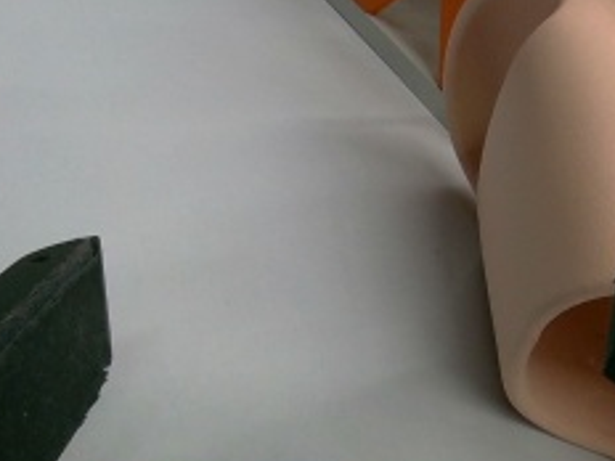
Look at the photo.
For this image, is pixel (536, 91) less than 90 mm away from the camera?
no
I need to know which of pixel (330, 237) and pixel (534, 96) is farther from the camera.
Pixel (330, 237) is further away.
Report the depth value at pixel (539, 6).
Close to 182 mm.
